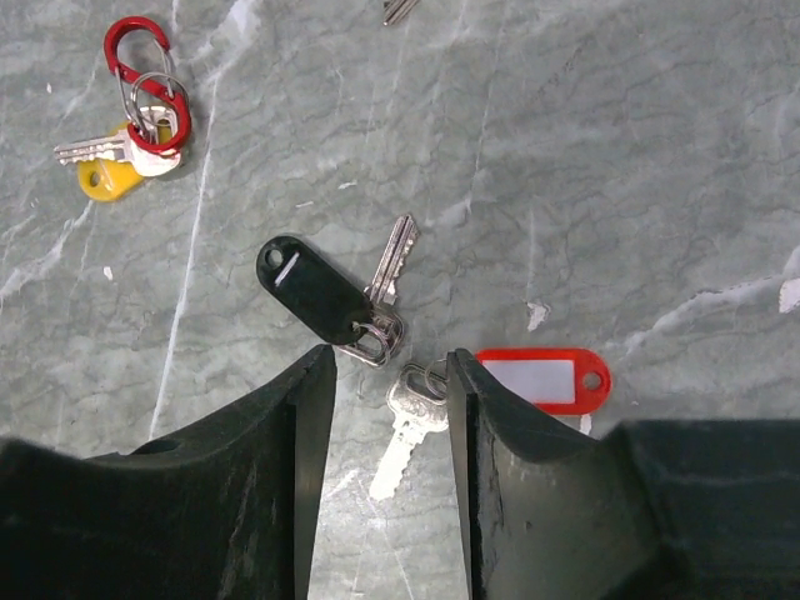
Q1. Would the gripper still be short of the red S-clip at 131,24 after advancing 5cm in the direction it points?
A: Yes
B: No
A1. A

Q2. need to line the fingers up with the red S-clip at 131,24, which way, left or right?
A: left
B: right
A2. A

